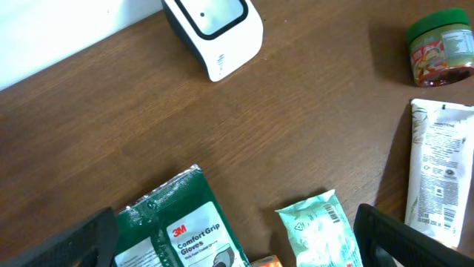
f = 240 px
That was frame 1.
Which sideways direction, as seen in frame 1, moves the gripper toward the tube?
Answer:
right
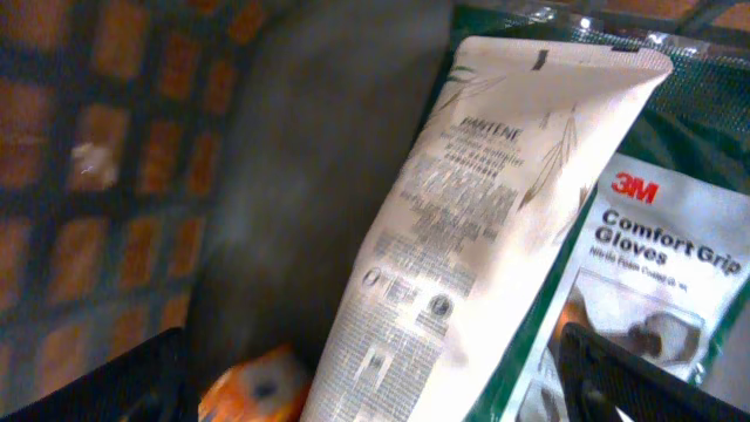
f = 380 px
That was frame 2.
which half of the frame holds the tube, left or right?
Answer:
right
